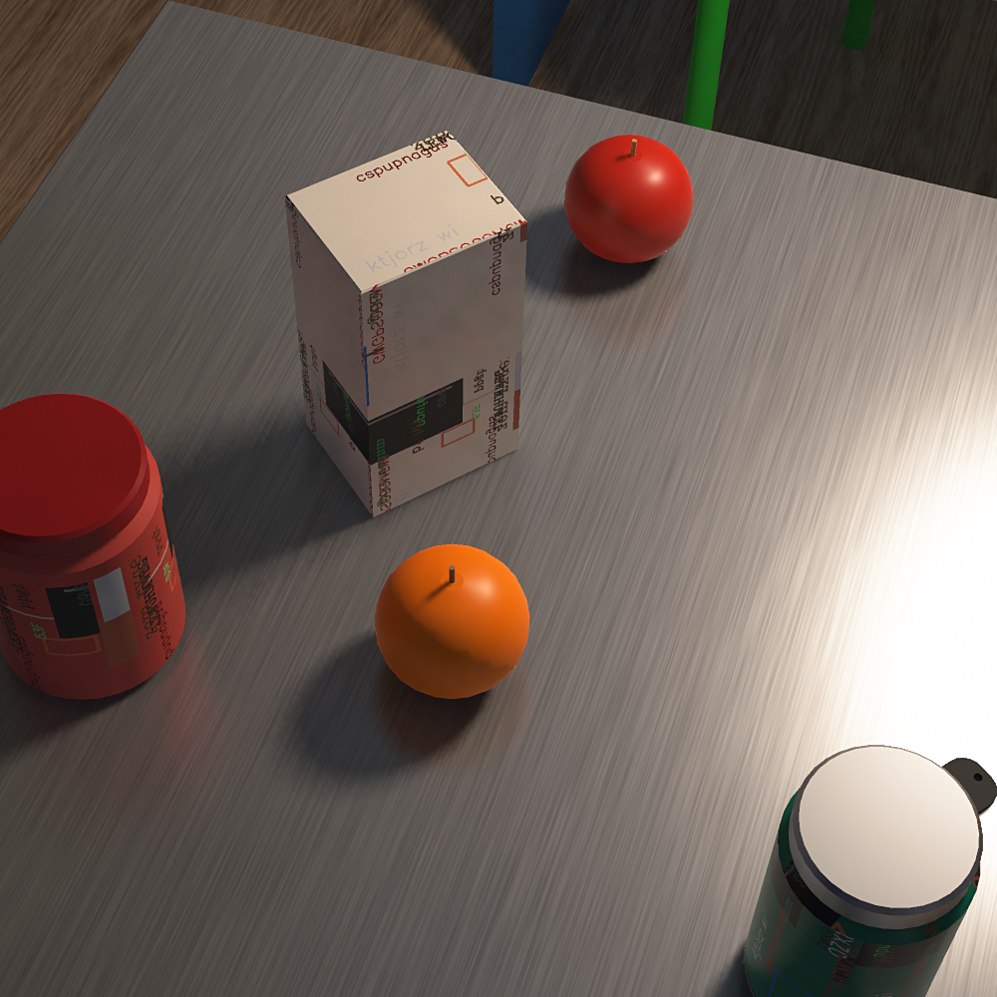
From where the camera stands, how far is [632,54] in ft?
7.069

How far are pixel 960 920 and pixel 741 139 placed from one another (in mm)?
542

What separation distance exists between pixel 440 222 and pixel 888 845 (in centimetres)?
33.0

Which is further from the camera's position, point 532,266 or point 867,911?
point 532,266

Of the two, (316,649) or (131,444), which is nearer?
(131,444)

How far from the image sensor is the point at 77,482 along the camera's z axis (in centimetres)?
79.9

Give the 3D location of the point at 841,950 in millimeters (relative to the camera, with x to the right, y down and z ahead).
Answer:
(125, 164, 704)

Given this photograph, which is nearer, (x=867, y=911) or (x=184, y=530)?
(x=867, y=911)

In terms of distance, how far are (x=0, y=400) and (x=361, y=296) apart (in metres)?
0.259

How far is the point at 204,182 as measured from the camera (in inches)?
42.56

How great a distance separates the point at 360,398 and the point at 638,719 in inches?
7.58

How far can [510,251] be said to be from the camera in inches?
33.56

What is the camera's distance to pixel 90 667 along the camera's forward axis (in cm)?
85.2

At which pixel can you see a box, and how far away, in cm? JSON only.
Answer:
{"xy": [409, 318], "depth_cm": 84.7}

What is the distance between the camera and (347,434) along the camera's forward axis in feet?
3.024

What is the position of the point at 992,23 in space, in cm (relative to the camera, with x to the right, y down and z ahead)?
(56.0, -53.8, 219.8)

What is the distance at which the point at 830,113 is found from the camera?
2.103m

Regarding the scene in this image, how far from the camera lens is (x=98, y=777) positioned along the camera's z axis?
2.808 feet
